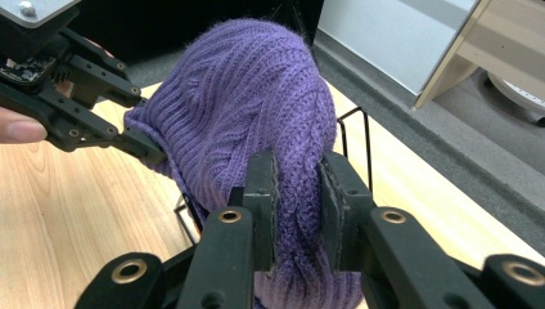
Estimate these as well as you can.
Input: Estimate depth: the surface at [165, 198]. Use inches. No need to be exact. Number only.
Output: 14
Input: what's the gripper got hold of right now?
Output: it's gripping a purple knitted item that looks like a beanie.
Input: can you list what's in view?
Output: there's a purple knit item, black gripper jaws, another black gripper at the left, part of a person's hand, a black wire frame, a light wood tabletop and a grey floor.
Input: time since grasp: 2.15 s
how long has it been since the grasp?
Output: it's been 2.15 seconds since the grasp.
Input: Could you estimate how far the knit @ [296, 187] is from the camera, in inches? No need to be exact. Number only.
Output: 4
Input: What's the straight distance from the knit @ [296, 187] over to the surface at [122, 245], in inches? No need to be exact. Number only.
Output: 12
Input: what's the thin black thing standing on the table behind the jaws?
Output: it looks like a black wire frame or rack.
